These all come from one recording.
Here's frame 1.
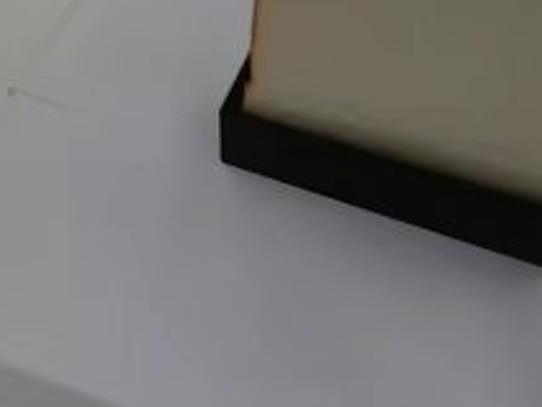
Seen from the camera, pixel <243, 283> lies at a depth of 9.5 inches.
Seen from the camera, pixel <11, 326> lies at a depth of 9.1 inches.
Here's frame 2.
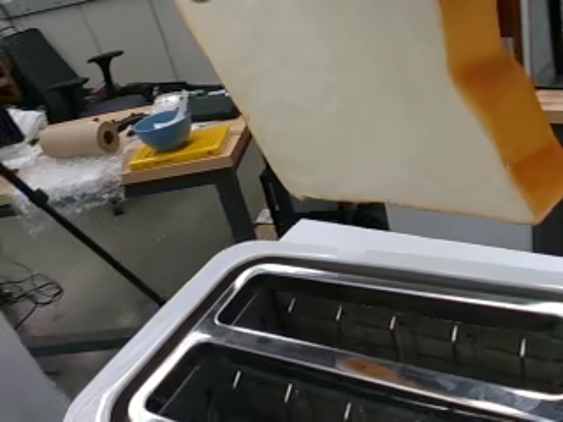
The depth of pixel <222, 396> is 9.0 inches.
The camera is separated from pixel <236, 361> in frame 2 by 8.6 inches.
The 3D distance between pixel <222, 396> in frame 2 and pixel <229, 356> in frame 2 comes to 0.8 inches.
